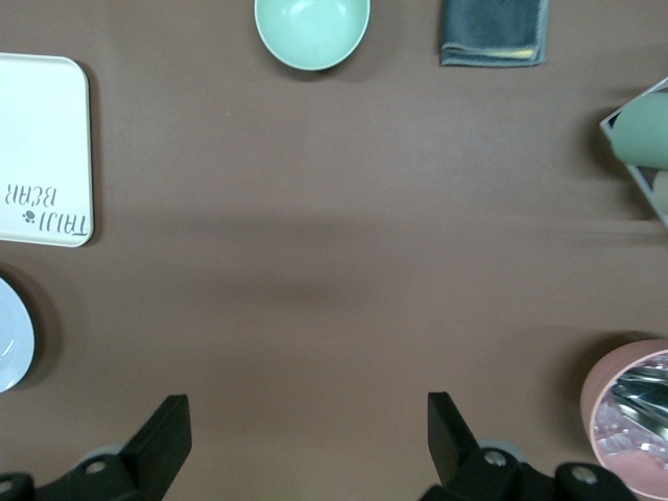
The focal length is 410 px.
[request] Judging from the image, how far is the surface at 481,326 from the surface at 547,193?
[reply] approximately 19.8 centimeters
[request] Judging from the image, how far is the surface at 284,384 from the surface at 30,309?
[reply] approximately 42.7 centimeters
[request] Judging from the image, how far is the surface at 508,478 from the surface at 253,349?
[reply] approximately 54.9 centimeters
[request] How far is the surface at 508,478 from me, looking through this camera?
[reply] approximately 9.6 centimeters
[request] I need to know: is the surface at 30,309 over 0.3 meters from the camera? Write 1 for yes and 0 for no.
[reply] 1
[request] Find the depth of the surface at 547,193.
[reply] approximately 52.4 centimeters
